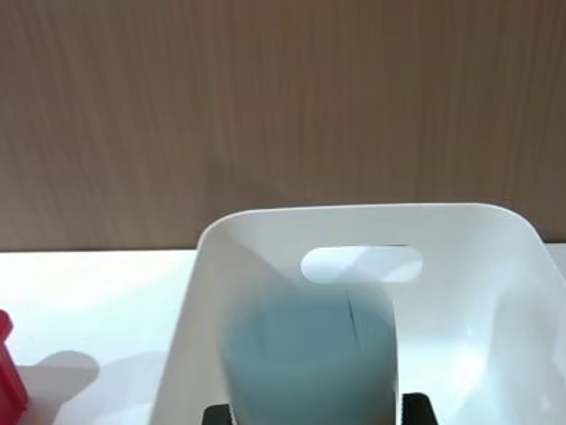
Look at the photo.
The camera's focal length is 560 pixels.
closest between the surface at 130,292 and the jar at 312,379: jar at 312,379
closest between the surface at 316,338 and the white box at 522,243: surface at 316,338
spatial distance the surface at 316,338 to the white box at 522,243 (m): 0.233
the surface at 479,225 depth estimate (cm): 33.8
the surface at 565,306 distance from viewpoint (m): 0.269
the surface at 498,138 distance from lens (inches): 17.4
